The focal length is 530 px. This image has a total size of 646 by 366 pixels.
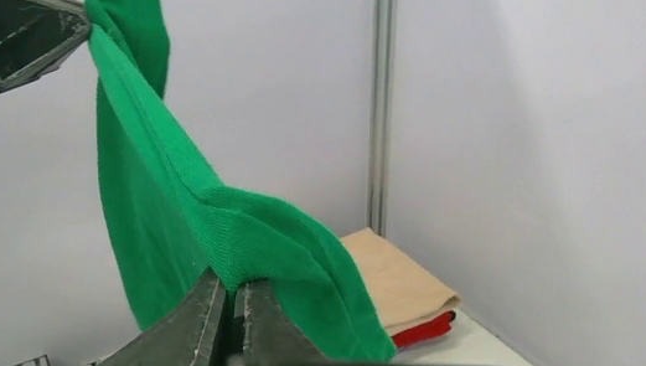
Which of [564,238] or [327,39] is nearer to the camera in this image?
[564,238]

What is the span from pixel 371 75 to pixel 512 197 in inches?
14.86

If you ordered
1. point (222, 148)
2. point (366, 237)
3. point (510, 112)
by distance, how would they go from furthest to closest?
point (366, 237), point (222, 148), point (510, 112)

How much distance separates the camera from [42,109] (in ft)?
2.48

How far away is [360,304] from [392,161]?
1001mm

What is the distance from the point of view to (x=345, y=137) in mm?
1118

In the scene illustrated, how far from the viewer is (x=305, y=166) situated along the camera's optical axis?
1.09 meters

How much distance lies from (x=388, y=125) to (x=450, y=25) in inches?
10.16

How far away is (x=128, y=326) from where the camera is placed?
977mm

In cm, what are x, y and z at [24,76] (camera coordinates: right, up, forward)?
(-19.7, 7.1, 33.1)

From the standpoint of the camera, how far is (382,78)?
109.3 cm

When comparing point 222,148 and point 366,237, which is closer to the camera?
point 222,148

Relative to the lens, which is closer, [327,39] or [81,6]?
[81,6]

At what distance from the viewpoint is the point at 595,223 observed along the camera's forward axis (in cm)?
78.1

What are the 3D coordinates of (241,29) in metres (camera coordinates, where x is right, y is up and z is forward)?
(-0.141, 0.259, 0.902)

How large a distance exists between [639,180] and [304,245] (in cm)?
70.4

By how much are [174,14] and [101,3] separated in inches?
21.62

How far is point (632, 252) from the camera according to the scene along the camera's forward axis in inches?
29.35

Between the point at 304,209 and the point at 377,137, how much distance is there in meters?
0.21

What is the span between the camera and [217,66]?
900 millimetres

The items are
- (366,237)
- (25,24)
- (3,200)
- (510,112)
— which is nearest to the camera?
(25,24)

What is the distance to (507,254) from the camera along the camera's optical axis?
3.035 feet

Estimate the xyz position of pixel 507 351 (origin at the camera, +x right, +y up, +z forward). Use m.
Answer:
(0.309, -0.287, 0.932)
